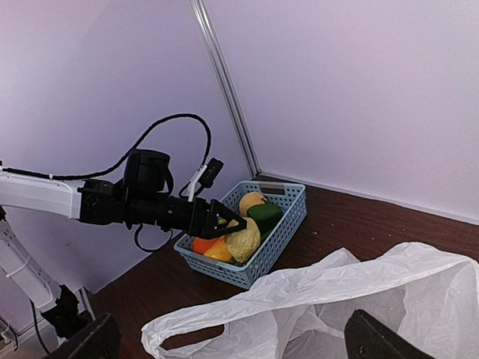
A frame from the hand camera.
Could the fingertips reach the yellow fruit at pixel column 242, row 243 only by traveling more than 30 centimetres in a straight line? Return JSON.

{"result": true}

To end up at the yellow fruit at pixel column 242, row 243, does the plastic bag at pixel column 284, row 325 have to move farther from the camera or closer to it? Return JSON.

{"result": "farther"}

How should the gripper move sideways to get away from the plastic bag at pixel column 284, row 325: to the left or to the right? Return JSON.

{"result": "left"}

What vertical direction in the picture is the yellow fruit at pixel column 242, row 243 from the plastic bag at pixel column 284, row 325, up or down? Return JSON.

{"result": "up"}

